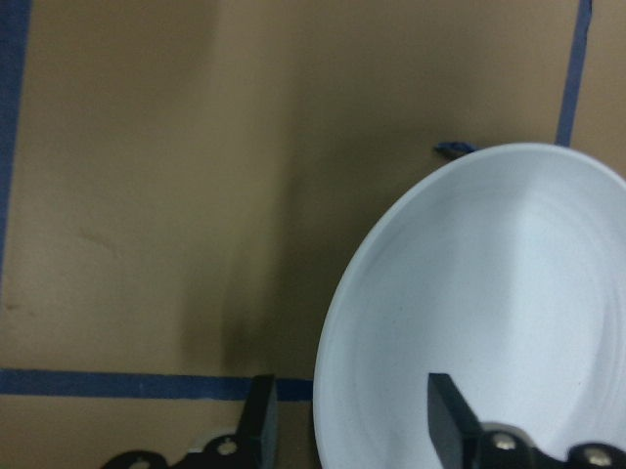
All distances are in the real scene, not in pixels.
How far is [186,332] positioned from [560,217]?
0.188 meters

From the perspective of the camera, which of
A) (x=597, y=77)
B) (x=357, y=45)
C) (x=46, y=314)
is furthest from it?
(x=597, y=77)

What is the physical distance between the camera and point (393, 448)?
0.695 ft

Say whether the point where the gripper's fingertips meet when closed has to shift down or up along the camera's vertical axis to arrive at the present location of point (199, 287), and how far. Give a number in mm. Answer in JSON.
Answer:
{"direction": "up", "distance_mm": 37}

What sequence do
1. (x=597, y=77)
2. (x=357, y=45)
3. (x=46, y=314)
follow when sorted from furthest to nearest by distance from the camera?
(x=597, y=77) > (x=357, y=45) > (x=46, y=314)

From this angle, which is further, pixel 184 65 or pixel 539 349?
pixel 539 349

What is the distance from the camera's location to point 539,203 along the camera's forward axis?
0.223 meters

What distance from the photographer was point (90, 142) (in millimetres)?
167

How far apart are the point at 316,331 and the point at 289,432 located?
46 mm

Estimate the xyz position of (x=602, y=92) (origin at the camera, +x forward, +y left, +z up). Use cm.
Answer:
(24.0, -15.2, 7.7)

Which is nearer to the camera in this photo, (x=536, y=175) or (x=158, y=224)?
(x=158, y=224)

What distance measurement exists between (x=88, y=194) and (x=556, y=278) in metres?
0.225

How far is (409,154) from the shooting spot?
0.681ft

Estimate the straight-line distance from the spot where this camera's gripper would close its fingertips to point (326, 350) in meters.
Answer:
0.023

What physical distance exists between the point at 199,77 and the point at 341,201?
7.7 cm

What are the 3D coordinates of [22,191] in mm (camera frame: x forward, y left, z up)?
(162, 105, 16)

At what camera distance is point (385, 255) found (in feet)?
0.647

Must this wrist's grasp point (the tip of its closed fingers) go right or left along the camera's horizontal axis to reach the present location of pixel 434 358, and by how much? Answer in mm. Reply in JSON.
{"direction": "right", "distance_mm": 45}

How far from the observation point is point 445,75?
0.689 feet

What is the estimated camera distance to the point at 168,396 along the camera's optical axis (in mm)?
183

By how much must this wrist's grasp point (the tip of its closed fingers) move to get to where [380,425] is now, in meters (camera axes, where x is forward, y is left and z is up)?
(0.048, -0.018, -0.030)

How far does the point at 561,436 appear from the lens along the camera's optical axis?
243mm

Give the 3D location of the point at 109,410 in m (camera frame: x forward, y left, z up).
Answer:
(0.177, 0.081, -0.068)

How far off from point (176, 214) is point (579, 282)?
8.20 inches

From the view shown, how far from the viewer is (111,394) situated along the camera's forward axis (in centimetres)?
17.7

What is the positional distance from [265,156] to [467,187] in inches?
3.52

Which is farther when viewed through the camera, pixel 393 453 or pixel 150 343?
pixel 393 453
